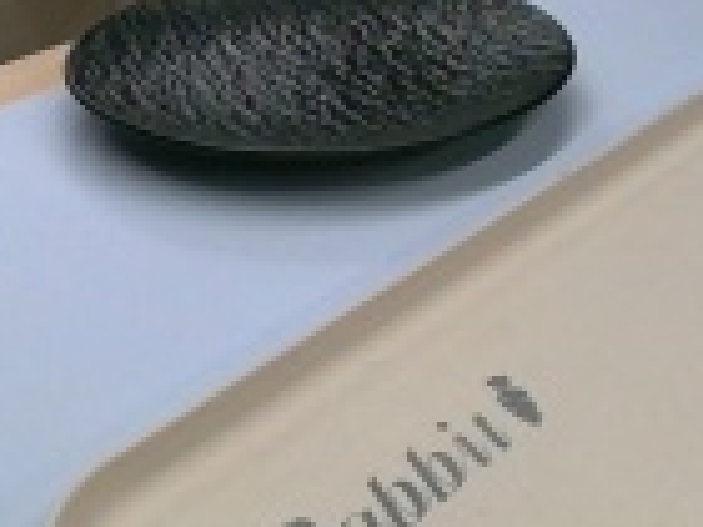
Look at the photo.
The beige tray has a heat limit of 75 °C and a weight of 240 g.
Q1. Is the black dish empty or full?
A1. The part of the black dish in view is empty.

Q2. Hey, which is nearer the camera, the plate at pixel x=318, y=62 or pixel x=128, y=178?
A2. Pixel x=128, y=178

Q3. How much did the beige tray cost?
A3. I can't tell the tray's cost from the photo.

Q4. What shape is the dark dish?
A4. It is a shallow dish with a rounded outline.

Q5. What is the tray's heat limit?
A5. The tray's heat limit is 75 °C.

